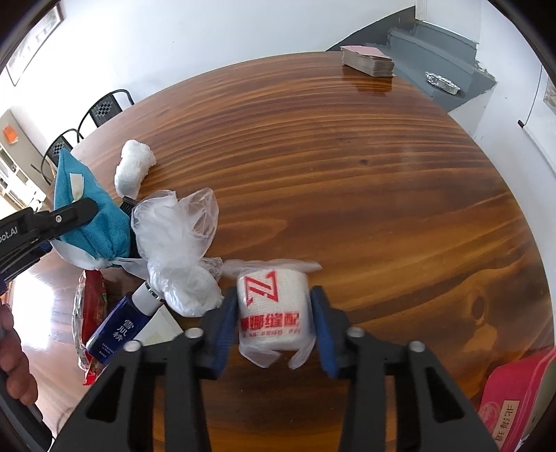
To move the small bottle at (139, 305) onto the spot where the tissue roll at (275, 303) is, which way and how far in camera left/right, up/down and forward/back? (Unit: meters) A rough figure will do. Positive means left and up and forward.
[-0.09, 0.02, -0.02]

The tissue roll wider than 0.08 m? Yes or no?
no

